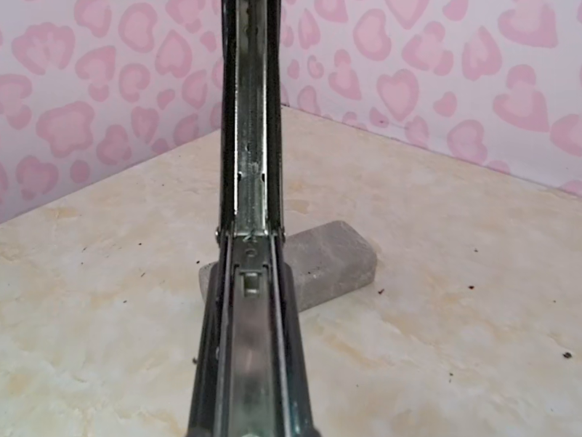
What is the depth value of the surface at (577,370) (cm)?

around 39.8cm

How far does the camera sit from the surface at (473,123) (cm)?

around 68.2cm

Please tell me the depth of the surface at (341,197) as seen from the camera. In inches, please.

around 24.3in

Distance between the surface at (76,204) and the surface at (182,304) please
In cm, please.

around 25.9cm

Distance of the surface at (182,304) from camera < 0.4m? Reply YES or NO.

NO

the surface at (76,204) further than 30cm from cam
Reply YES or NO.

YES

